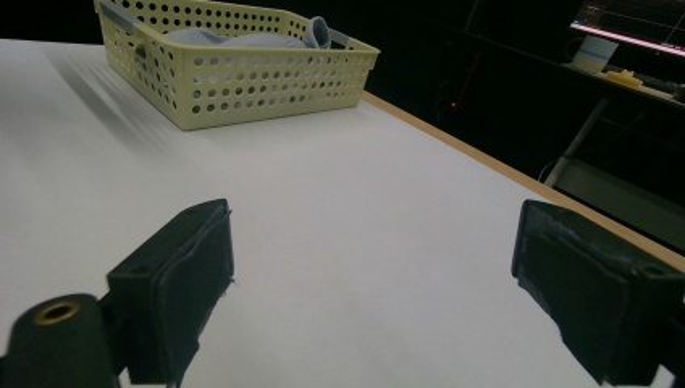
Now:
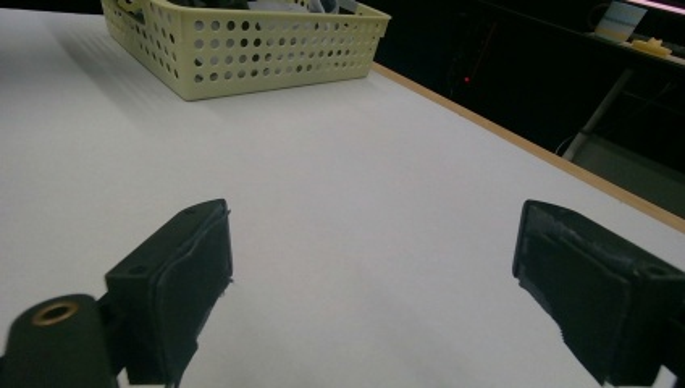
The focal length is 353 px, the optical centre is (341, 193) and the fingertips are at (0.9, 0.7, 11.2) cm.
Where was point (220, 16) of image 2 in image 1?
[219, 53]
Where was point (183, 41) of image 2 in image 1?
[182, 75]
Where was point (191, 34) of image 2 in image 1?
[191, 69]
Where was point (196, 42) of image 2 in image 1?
[195, 77]
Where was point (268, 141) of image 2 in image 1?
[263, 170]
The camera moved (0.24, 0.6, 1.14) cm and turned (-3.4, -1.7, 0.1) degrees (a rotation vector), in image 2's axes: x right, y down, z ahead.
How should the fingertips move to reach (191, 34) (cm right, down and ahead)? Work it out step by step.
In image 1: (191, 69)
Lens distortion: small
Corrected for the turn = (191, 69) rotated by (3.4, 1.7, -0.1) degrees = (200, 47)
Parallax in y = 47 - 34 = 13 px
Pixels from centre = 47 - 193 = -146 px
Depth = (focal length * move down - pixels from centre * move ahead) / parallax = (353 * 0.6 - (-146) * 1.14) / 13 = (211.8 - (-166.44)) / 13 = 378.24 / 13 = 29.1 cm
Right of the camera: about -12.5 cm
Down from the camera: about -13.3 cm
From the fingertips = (right, down, depth) - fingertips = (-12.5, -13.3, 29.1) - (0.9, 0.7, 11.2) = (-13.4, -14.0, 17.9) cm
If I closed now, would that point be between the fingertips? no
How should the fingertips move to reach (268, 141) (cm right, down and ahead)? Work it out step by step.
In image 1: (263, 170)
Lens distortion: small
Corrected for the turn = (263, 170) rotated by (3.4, 1.7, -0.1) degrees = (273, 149)
Parallax in y = 149 - 141 = 8 px, too small to triangulate
Estimated depth: about 30.5 cm
Right of the camera = (x - centre x) * depth / focal length = (268 - 341) * 30.5 / 353 = -6.3 cm
Down from the camera = (y - centre y) * depth / focal length = (141 - 193) * 30.5 / 353 = -4.5 cm
From the fingertips = (right, down, depth) - fingertips = (-6.3, -4.5, 30.5) - (0.9, 0.7, 11.2) = (-7.2, -5.2, 19.3) cm
If I closed now, would that point be between the fingertips? no
